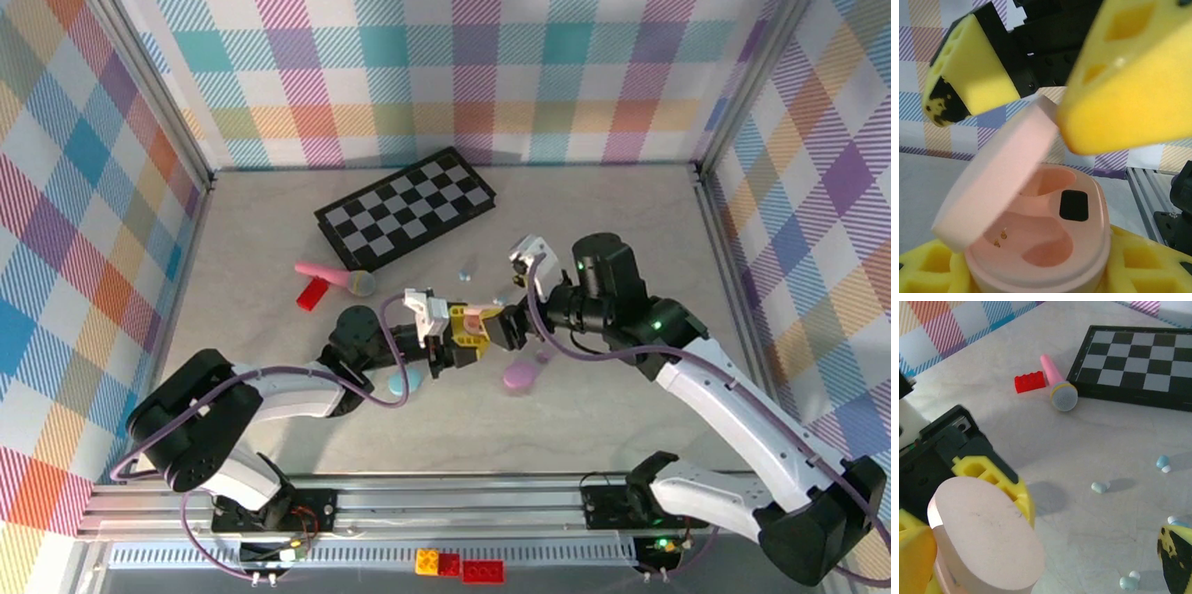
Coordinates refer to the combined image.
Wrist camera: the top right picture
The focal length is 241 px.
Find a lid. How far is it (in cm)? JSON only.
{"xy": [998, 177], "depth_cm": 5.4}
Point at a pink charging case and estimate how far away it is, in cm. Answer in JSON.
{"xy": [1047, 244], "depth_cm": 6.3}
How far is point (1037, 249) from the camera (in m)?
0.06
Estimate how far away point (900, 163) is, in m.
0.62
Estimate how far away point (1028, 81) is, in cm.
16.3
